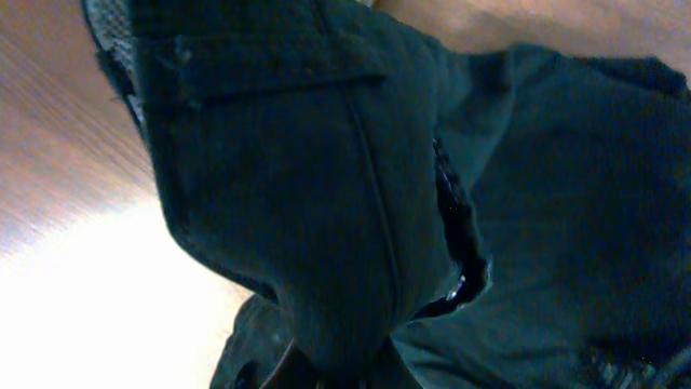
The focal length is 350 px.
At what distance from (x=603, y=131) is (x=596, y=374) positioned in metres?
0.184

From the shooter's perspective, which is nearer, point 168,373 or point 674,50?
point 674,50

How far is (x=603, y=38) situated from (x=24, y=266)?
1.904 feet

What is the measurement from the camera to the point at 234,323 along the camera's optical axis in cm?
32.8

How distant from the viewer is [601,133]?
26.8 cm

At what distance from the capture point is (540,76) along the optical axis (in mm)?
271

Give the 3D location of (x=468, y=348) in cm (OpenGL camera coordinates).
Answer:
(10.0, -12.6, -28.6)

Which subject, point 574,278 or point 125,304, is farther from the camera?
point 125,304

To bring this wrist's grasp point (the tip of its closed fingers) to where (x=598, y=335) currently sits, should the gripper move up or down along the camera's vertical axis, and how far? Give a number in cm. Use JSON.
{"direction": "down", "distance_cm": 7.4}

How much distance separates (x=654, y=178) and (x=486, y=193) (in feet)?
0.398

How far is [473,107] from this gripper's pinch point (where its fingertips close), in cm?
22.8

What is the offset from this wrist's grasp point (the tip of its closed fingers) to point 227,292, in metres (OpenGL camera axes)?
(-0.112, -0.058, -0.235)

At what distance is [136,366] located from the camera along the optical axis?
0.350 meters

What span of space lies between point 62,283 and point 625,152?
530 millimetres

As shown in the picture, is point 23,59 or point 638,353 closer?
point 638,353

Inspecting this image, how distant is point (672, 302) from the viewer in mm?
256

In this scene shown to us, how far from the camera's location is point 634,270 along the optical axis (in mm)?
262

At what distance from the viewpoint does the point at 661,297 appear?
0.843 ft

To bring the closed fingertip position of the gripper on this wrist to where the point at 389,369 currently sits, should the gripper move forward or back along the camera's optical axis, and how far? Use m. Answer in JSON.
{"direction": "back", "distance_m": 0.036}

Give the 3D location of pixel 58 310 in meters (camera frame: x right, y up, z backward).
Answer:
(-0.299, -0.120, -0.360)

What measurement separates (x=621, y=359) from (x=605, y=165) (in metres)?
0.144

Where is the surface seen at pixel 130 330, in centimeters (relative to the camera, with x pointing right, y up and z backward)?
(-21.7, -13.5, -34.9)

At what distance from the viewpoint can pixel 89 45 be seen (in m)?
0.338

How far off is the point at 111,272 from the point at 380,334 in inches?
14.64

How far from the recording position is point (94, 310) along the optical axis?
354 mm
